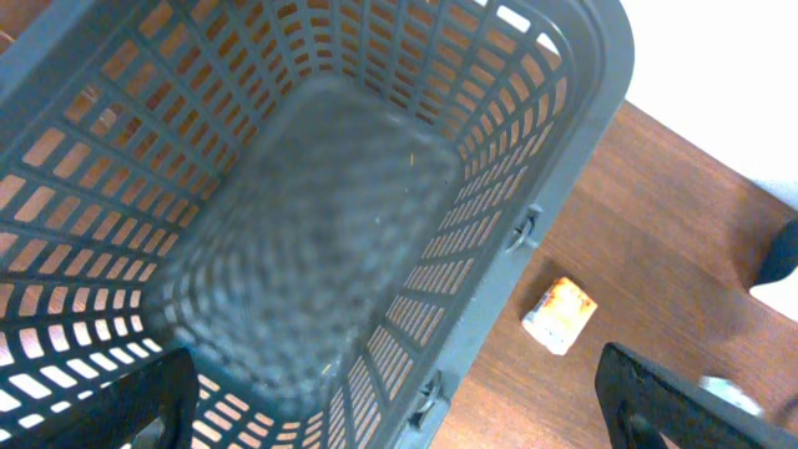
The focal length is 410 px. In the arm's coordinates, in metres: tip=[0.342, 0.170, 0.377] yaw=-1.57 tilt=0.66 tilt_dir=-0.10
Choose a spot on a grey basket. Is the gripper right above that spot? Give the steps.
Grey basket: pixel (292, 164)
Going straight down, the gripper lands at: (372, 320)
Gap right in the image ≈ -0.100 m
Gap up in the image ≈ 0.180 m
Image right, in the arm's axes = (cos(yaw), sin(yaw)) = (cos(-1.57), sin(-1.57)) = (0.001, -1.000)
Image up, in the arm's axes = (-sin(yaw), cos(yaw)) = (1.000, 0.001)
Move = gap right × image right + gap up × image up = -0.100 × (0.001, -1.000) + 0.180 × (1.000, 0.001) = (0.180, 0.100) m
New position = tip + move = (0.342, 0.170) + (0.180, 0.100) = (0.522, 0.270) m
Length of the move = √(0.180² + 0.100²) = 0.206 m
Lined up (within 0.02 m)? 0.206 ≥ 0.02, so no
